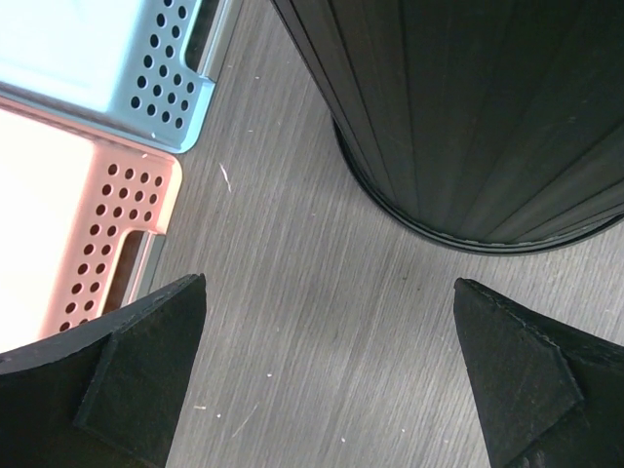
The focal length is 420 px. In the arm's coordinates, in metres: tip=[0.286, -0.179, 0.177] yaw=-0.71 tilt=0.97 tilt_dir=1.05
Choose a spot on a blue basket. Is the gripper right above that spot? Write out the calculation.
Blue basket: pixel (85, 58)
Where the gripper would land: (391, 276)
Gap right in the image ≈ -0.188 m
Gap up in the image ≈ 0.143 m
Image right, in the arm's axes = (cos(yaw), sin(yaw)) = (cos(-0.71), sin(-0.71)) = (0.758, -0.652)
Image up, in the arm's axes = (-sin(yaw), cos(yaw)) = (0.652, 0.758)
Move = gap right * image right + gap up * image up = -0.188 * (0.758, -0.652) + 0.143 * (0.652, 0.758) = (-0.049, 0.231) m
New position = tip + move = (0.286, -0.179) + (-0.049, 0.231) = (0.237, 0.052) m
Length of the move = sqrt((-0.049)^2 + 0.231^2) = 0.236 m
Lined up (within 0.02 m)? 0.236 >= 0.02, so no
